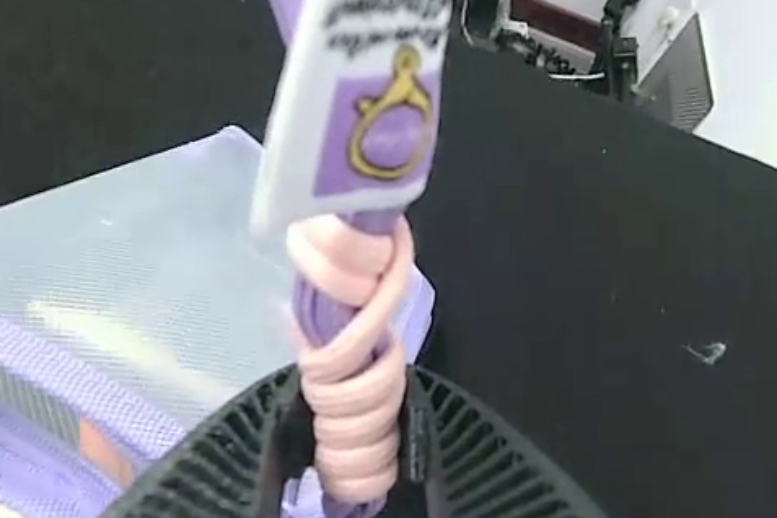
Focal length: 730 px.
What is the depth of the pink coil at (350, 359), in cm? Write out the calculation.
Real size ≈ 1.7 cm
Edges: (300, 359), (404, 359)
Size in pixels = 404 - 300 = 104 px
Depth = focal length * real size / size in pixels = 730 * 1.7 / 104 = 11.9 cm
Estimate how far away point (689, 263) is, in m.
0.38
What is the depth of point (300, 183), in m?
0.09
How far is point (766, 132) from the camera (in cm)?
99.3
